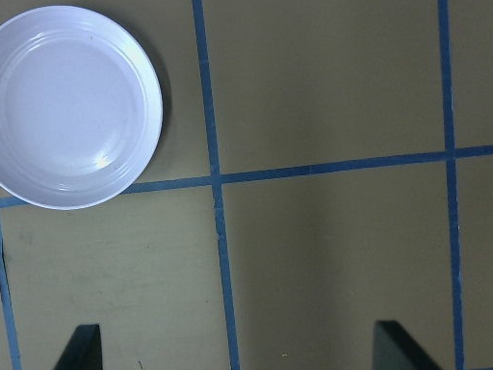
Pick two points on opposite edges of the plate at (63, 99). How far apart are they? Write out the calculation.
True size: about 20.0 cm
Edges: (62, 6), (62, 208)
Size in the image = 208 - 6 = 202 px
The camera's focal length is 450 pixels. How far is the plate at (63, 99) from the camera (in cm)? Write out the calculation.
Depth = focal length * true size / size in the image = 450 * 20.0 / 202 = 44.6 cm
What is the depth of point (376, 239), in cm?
46.8
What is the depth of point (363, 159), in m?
0.461
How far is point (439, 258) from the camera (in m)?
0.468
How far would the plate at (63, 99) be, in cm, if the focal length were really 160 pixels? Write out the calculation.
Depth = focal length * true size / size in the image = 160 * 20.0 / 202 = 15.8 cm
